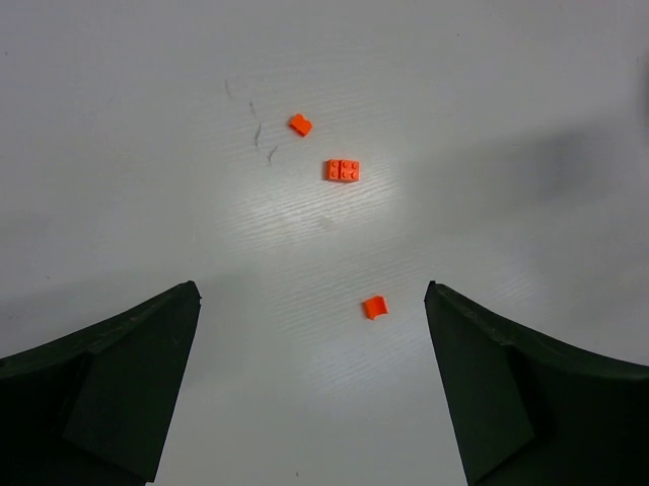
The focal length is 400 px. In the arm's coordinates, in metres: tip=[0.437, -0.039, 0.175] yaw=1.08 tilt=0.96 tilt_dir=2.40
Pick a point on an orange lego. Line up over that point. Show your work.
Orange lego: at (375, 306)
Spot straight below the gripper: (245, 276)
Offset right in the image ≈ 0.109 m
Offset up in the image ≈ -0.027 m
Image right, in the arm's axes = (cos(yaw), sin(yaw)) = (cos(1.08), sin(1.08)) = (0.471, 0.882)
Image up, in the arm's axes = (-sin(yaw), cos(yaw)) = (-0.882, 0.471)
Move = offset right · image right + offset up · image up = 0.109 · (0.471, 0.882) + (-0.027) · (-0.882, 0.471) = (0.075, 0.083) m
New position = tip + move = (0.437, -0.039) + (0.075, 0.083) = (0.512, 0.044) m
Distance to move = √(0.075² + 0.083²) = 0.112 m
Lined up before moving (within 0.02 m)? 0.112 ≥ 0.02, so no
